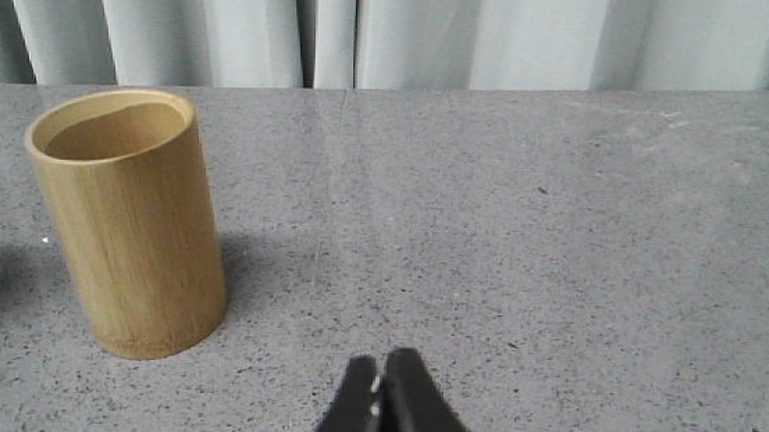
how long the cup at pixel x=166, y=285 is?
148 mm
